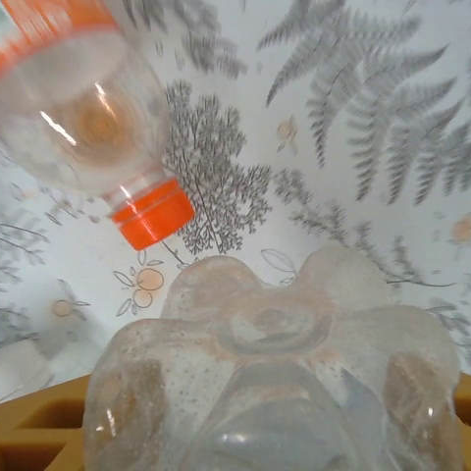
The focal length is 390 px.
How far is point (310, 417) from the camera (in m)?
0.057
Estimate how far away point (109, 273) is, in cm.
18.7
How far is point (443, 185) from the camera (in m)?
0.228
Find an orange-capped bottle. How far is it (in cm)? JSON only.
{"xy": [74, 100], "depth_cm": 13.0}
